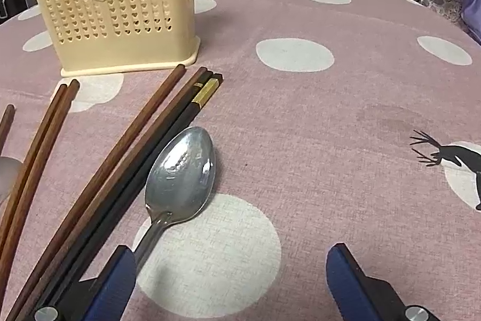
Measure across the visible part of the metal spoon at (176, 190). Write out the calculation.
Physical size ≈ 6.8 cm
Endpoints: (153, 247), (203, 128)
Size in pixels = √((203 − 153)² + (247 − 128)²) = 129 px
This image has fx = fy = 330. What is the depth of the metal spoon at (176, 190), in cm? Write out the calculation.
Distance from the camera = focal length × physical size / size in pixels = 330 × 6.8 / 129 = 17.4 cm
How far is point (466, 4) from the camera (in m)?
0.492
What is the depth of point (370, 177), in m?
0.177
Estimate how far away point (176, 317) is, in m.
0.128
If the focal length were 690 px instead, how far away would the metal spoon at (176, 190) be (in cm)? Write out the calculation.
Distance from the camera = focal length × physical size / size in pixels = 690 × 6.8 / 129 = 36.4 cm
